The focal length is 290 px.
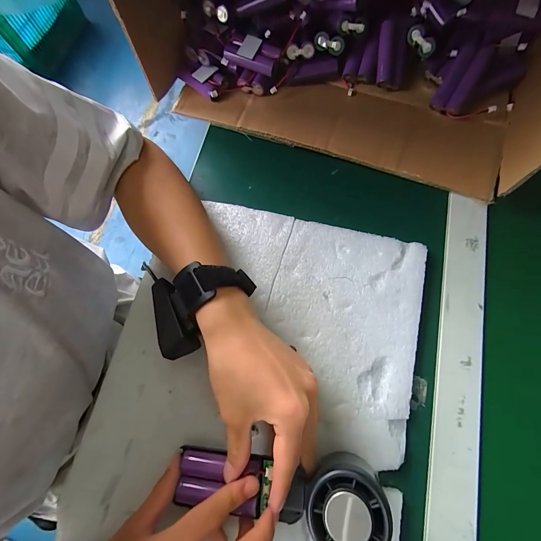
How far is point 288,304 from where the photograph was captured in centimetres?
28.7

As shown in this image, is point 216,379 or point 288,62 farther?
point 288,62

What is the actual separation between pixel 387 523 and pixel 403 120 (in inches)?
16.11

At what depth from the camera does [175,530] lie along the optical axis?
0.613 ft

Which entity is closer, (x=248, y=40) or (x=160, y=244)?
(x=160, y=244)

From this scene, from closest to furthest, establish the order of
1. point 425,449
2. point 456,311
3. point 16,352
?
point 16,352 → point 425,449 → point 456,311

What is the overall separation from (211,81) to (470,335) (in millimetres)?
407

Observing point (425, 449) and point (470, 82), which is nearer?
point (425, 449)

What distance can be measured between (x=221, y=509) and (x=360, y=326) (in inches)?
7.20

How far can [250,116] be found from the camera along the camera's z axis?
0.375 m

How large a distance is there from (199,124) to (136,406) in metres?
1.306

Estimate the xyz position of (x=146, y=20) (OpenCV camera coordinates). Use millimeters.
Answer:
(-172, -347, 398)

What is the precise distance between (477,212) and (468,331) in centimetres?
13.0

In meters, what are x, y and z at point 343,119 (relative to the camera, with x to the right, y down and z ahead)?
(0.095, -0.198, 0.377)

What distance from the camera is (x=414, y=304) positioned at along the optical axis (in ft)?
0.924

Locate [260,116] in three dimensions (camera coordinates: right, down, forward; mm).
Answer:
(-13, -202, 377)

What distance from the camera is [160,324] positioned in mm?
256

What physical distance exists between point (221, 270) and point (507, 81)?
40.7 centimetres

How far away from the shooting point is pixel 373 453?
0.245 m

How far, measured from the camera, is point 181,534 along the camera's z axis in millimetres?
186

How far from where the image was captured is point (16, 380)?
20.8cm

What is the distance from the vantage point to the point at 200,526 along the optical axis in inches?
7.53

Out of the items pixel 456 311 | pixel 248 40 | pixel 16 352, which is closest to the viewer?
pixel 16 352
